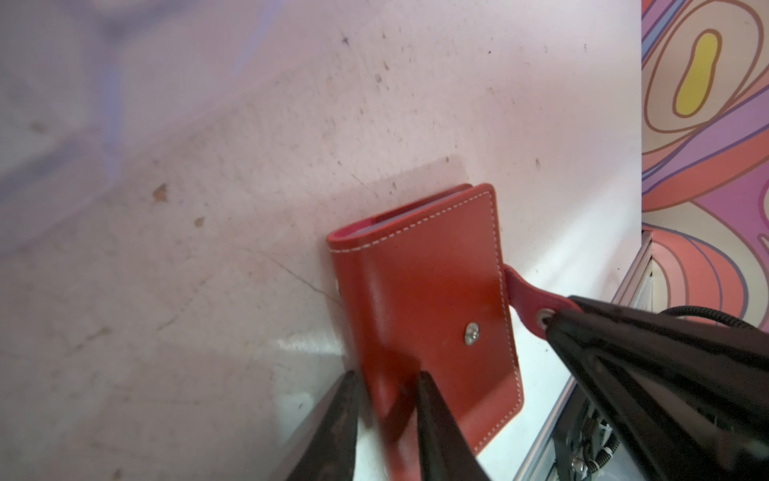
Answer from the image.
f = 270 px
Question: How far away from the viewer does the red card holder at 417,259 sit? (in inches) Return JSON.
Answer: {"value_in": 3.5}

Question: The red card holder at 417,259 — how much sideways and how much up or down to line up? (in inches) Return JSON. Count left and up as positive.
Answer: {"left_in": -0.4, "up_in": 1.6}

